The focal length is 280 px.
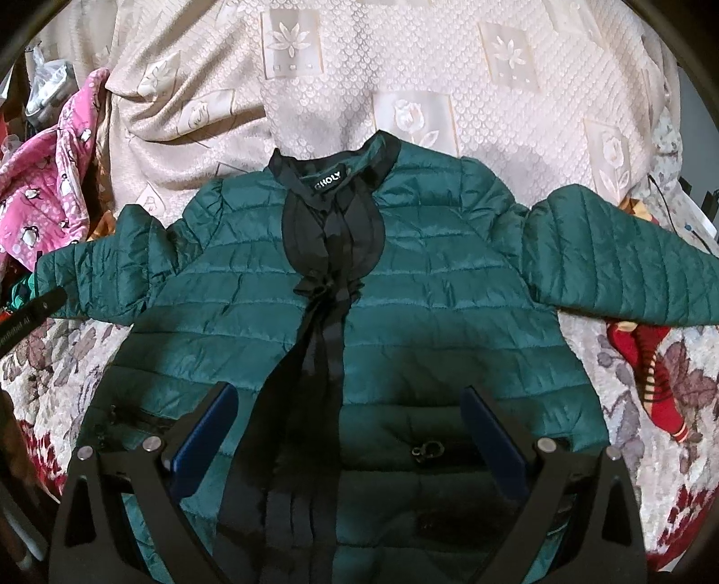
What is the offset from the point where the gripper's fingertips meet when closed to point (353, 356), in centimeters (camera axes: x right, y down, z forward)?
(0.2, 0.0, 6.5)

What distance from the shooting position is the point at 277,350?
20.9 centimetres

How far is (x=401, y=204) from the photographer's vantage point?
1.028ft

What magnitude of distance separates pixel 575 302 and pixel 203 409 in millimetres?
291

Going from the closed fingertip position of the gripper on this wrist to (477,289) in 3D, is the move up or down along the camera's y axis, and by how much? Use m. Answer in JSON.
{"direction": "up", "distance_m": 0.052}

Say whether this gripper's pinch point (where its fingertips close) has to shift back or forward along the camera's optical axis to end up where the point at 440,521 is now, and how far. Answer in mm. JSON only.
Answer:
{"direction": "back", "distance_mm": 21}

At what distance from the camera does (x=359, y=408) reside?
0.165 meters

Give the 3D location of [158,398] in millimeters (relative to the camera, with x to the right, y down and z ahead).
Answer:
(-158, 76, 178)

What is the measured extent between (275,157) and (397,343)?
29.7 cm

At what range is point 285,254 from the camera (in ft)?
1.008

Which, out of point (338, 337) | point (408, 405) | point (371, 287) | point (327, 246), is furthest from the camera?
point (327, 246)

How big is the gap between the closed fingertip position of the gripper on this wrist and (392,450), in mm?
54

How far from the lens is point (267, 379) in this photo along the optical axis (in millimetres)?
180

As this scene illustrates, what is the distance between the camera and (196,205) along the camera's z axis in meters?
0.340

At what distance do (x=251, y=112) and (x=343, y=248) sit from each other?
295 millimetres

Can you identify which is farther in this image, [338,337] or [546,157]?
[546,157]

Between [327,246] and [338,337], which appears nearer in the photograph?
[338,337]

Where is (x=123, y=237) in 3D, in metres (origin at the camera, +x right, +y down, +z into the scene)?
(-0.304, -0.092, 0.267)

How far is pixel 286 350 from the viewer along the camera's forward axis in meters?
0.210

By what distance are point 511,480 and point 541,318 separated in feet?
0.620

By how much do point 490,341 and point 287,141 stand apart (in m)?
0.341

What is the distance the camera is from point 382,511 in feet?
0.387

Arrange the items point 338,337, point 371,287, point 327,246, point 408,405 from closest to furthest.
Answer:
point 408,405, point 338,337, point 371,287, point 327,246

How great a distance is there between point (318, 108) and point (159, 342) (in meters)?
0.336

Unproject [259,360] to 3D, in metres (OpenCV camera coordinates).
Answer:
(-0.069, 0.041, 0.200)

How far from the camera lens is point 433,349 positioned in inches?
7.52

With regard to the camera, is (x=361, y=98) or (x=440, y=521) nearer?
(x=440, y=521)
